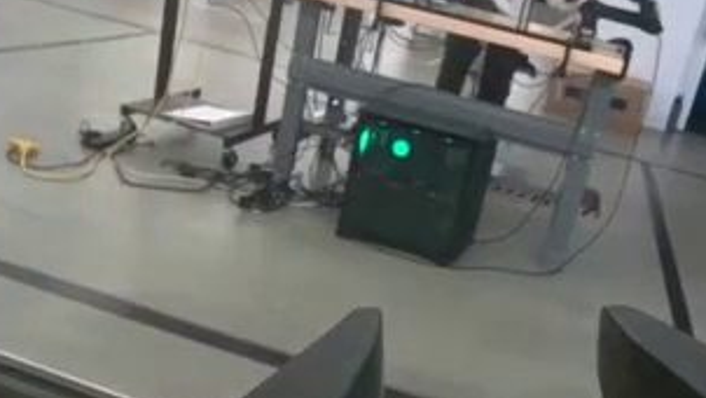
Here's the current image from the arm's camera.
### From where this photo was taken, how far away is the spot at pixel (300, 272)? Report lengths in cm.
250.2 cm

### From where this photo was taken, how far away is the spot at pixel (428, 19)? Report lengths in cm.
271.8 cm

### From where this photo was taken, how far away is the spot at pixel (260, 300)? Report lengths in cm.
228.9 cm

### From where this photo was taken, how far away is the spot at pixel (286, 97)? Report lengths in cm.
303.8 cm

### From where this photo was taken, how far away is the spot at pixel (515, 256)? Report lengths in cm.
297.9 cm

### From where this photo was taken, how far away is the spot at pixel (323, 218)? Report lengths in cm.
297.1 cm

